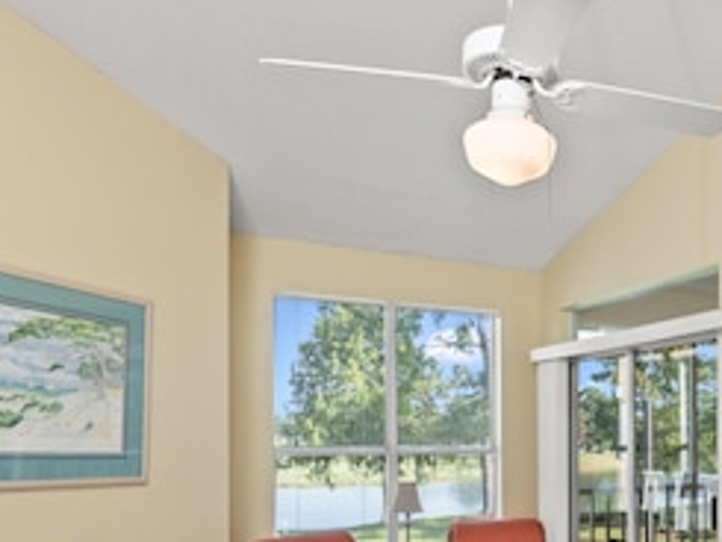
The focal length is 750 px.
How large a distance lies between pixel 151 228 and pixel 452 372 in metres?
2.41

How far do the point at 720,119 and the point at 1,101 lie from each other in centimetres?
274

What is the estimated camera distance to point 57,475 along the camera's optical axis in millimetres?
3511

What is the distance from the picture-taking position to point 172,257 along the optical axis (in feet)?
13.9

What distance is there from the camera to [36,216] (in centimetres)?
362

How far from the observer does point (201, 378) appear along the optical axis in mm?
4343

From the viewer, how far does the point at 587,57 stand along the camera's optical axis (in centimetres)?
357

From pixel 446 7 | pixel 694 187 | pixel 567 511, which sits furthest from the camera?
pixel 567 511

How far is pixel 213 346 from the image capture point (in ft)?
14.5

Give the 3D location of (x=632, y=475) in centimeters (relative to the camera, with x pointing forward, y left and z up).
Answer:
(443, -172, -130)

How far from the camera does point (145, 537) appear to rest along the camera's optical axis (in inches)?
152

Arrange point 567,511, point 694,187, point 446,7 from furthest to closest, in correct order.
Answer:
1. point 567,511
2. point 694,187
3. point 446,7

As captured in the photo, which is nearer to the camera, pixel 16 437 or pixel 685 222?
pixel 16 437

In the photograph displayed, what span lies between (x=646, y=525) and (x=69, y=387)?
3232 millimetres

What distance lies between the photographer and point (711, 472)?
375cm

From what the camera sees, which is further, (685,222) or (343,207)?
(343,207)

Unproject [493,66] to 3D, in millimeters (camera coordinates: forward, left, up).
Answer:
(1886, -336, 480)

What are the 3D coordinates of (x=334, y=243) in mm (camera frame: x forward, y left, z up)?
(5478, 117, 154)

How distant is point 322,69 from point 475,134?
0.44m

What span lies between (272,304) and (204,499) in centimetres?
151

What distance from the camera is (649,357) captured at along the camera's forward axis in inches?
174

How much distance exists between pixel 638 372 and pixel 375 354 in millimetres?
1915

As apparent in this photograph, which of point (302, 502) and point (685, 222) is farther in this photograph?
point (302, 502)
